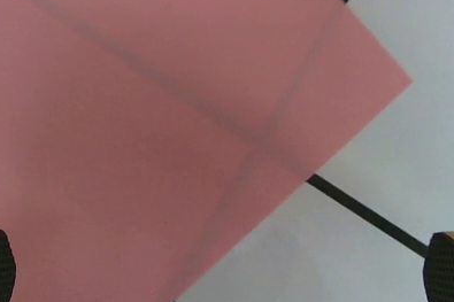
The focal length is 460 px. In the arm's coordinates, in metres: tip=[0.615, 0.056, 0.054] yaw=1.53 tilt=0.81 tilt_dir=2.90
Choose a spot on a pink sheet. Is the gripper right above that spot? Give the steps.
Pink sheet: at (101, 67)
Spot straight below the gripper: (191, 248)
Error right in the image ~ -0.029 m
Error up in the image ~ 0.052 m
Image right, in the arm's axes = (cos(yaw), sin(yaw)) = (cos(1.53), sin(1.53)) = (0.041, 0.999)
Image up, in the arm's axes = (-sin(yaw), cos(yaw)) = (-0.999, 0.041)
Move = error right * image right + error up * image up = -0.029 * (0.041, 0.999) + 0.052 * (-0.999, 0.041) = (-0.053, -0.027) m
Target = tip + move = (0.615, 0.056) + (-0.053, -0.027) = (0.562, 0.029) m
Length of the move = sqrt((-0.053)**2 + (-0.027)**2) = 0.059 m
Lined up (within 0.02 m)? 0.059 >= 0.02, so no
